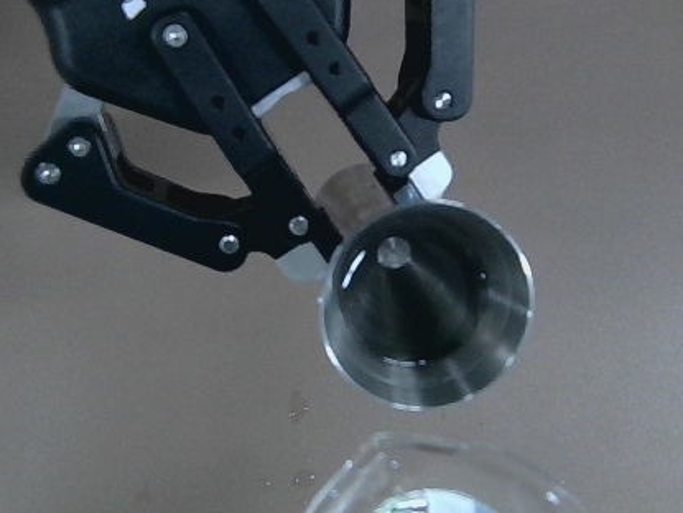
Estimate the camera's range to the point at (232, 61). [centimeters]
I'd estimate 18.4 centimeters.
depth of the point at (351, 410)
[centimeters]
The camera is 38.5 centimeters from the point at (351, 410).
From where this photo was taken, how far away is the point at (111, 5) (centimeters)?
It's about 17.5 centimeters away.
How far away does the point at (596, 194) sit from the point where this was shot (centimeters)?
I'd estimate 39.3 centimeters.
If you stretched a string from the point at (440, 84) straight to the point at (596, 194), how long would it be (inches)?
Roughly 9.0 inches in a straight line.
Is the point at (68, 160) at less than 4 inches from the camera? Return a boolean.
false
